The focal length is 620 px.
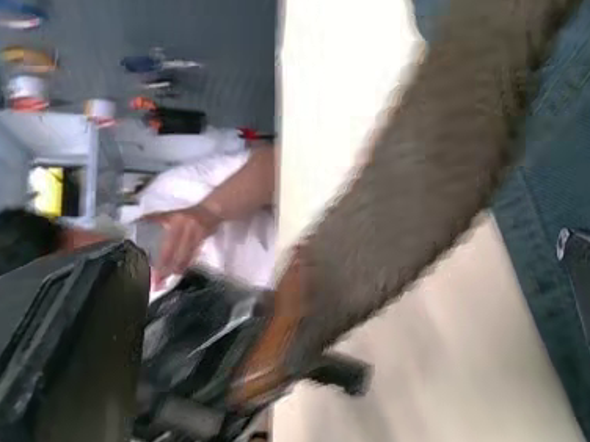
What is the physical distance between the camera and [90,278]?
77 mm

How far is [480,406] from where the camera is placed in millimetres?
238

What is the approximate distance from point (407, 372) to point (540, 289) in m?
0.12

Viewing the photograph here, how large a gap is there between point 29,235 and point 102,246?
2.970 feet

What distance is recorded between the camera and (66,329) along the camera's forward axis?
0.07 metres

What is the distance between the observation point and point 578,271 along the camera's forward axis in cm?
11.8

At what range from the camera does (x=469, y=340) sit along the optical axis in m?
0.25

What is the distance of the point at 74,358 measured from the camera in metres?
0.07

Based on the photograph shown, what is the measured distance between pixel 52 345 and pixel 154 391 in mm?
143

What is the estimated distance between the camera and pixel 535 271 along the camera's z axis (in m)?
0.21

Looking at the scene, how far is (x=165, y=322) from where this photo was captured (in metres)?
0.22

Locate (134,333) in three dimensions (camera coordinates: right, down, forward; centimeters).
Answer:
(-2.5, 1.7, 9.4)

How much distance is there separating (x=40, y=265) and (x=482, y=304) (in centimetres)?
19.8

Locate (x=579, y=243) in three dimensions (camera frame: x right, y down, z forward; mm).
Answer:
(58, 5, 121)

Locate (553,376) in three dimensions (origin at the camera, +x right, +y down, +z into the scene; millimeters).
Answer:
(86, 52, 197)

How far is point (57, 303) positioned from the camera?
0.233 ft
